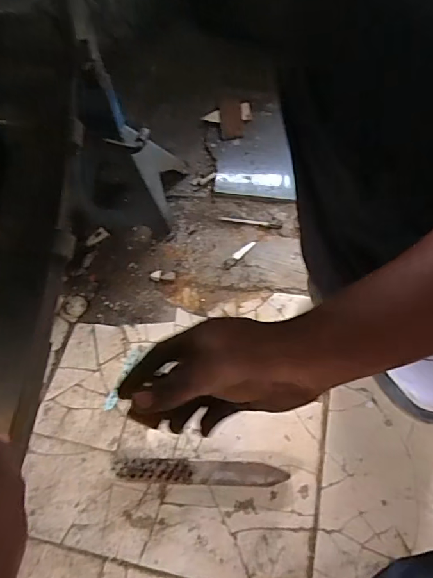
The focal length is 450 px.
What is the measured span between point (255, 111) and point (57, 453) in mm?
712

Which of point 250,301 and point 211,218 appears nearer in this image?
point 250,301

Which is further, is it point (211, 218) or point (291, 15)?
point (291, 15)

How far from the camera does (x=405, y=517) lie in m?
0.525

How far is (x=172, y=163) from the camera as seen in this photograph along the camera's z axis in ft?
2.703

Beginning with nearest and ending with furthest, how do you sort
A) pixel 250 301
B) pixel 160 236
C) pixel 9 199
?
pixel 9 199
pixel 250 301
pixel 160 236

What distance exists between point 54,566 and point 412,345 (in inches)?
19.48

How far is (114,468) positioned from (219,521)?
147 millimetres

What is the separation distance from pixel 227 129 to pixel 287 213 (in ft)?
0.759

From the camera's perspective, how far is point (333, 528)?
0.530m

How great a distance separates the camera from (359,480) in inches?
21.73

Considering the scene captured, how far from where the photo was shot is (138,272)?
0.749 meters

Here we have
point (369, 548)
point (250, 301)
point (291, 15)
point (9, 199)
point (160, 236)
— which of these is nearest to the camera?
point (9, 199)

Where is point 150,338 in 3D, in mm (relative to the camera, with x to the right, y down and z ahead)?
(-101, 75, 680)

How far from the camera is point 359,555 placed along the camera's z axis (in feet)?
1.682

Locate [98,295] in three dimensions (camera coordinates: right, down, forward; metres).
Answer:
(-0.192, 0.011, 0.726)

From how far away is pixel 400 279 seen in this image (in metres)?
0.295

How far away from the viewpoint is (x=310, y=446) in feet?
1.893

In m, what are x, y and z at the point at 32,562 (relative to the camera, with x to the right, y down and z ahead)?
(-0.220, 0.327, 0.534)

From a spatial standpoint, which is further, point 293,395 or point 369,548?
point 369,548

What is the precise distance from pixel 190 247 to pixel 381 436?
1.360 feet

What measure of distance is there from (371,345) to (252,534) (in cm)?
35.3

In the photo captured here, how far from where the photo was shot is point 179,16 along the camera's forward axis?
3.322 feet
